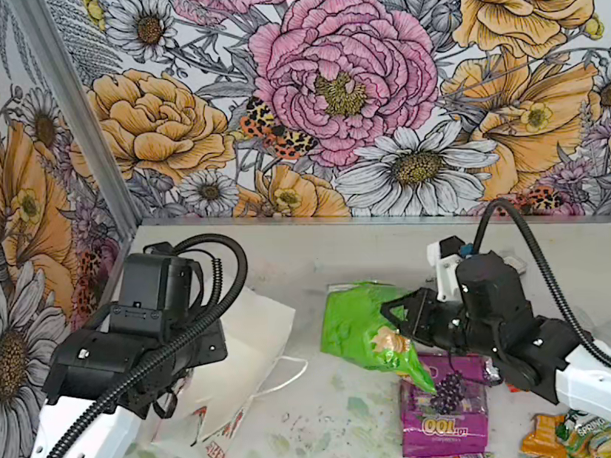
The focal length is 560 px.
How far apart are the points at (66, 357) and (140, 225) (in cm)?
83.2
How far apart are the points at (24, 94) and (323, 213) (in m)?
0.590
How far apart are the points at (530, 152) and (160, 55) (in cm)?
72.1
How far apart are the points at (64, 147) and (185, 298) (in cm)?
64.3
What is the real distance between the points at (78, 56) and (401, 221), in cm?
69.4
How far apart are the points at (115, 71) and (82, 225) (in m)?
0.295
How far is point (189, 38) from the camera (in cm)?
94.7
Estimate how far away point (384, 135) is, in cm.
110.4
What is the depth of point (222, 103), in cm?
103.4
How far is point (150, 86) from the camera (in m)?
1.014
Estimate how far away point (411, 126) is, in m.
1.089
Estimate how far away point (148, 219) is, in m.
1.249
